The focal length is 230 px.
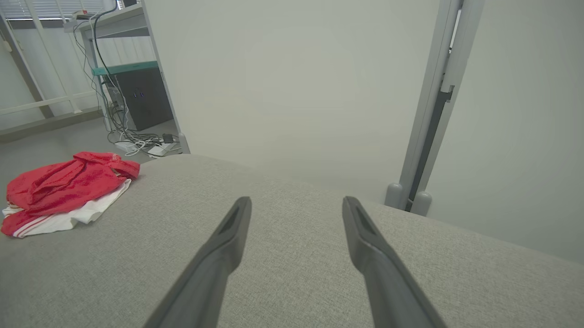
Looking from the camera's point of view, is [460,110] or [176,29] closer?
[460,110]

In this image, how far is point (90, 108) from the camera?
2.239m

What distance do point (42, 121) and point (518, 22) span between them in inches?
121.97

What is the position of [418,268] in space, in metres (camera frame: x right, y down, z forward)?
(0.138, 0.093, 0.240)

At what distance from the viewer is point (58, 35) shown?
1.883 m

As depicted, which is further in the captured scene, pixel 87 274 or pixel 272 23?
pixel 272 23

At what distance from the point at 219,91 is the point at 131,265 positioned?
0.726 meters

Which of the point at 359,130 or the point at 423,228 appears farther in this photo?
the point at 359,130

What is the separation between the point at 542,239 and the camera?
0.482 meters

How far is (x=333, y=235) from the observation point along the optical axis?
0.939ft

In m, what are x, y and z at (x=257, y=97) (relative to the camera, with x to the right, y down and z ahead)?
(-0.111, -0.283, 0.751)

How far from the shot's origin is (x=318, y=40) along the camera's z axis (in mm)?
567

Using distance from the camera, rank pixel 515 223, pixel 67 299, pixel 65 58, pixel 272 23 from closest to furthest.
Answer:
pixel 67 299, pixel 515 223, pixel 272 23, pixel 65 58

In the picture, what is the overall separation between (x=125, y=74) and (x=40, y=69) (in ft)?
3.384

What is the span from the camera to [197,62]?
2.682ft

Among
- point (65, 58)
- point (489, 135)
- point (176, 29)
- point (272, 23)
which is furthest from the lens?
point (65, 58)

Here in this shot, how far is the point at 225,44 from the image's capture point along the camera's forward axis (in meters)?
0.721

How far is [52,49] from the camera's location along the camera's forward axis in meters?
1.882

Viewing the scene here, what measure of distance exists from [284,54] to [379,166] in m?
0.414

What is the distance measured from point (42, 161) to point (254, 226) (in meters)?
2.293

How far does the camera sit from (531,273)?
23.5cm

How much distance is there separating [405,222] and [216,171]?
0.362 m

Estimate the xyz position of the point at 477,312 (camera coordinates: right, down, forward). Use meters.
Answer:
(0.169, 0.118, 0.195)
